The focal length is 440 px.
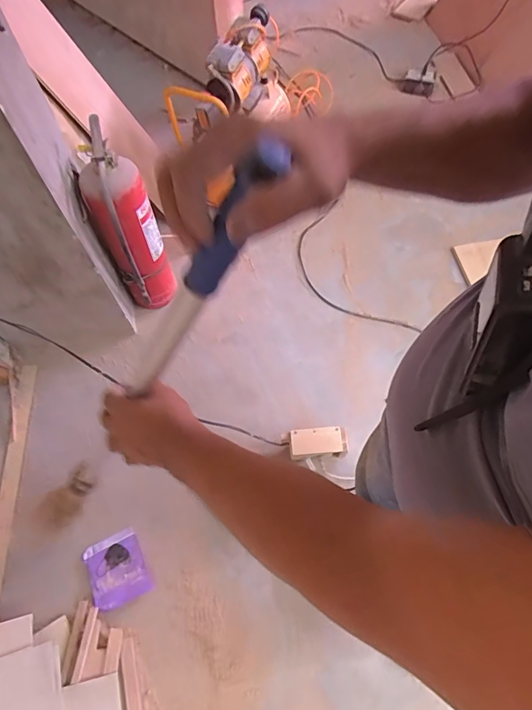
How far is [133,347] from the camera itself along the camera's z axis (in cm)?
148.5

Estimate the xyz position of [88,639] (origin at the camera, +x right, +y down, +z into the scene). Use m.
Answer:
(-0.457, 0.735, 1.126)

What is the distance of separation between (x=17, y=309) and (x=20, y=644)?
87.5 cm

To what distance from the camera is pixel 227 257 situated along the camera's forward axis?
0.978ft

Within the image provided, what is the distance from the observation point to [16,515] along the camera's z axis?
4.143 ft

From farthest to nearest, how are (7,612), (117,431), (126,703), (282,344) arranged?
(282,344) → (7,612) → (126,703) → (117,431)

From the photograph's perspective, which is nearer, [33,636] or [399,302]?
[33,636]

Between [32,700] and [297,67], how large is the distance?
2.91 metres

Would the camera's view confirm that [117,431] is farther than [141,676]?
No

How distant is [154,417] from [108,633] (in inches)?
38.64

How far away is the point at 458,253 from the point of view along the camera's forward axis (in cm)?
162.6

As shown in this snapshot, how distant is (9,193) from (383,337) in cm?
112.5

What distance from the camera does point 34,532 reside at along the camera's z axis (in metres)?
1.27

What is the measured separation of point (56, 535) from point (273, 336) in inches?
37.01

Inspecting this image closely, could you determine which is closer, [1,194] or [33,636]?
[1,194]

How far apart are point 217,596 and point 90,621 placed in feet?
1.09

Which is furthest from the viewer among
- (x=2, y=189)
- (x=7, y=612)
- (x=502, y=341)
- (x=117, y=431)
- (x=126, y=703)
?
(x=7, y=612)

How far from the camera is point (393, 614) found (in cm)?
19.9

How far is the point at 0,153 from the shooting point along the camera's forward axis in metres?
0.86

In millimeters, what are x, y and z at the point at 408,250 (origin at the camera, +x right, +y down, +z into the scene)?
(534, -388, 1630)

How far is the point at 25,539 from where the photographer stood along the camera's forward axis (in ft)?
4.12

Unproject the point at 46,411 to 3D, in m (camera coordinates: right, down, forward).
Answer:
(-0.649, 0.169, 1.310)

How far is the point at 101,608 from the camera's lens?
1.15 metres
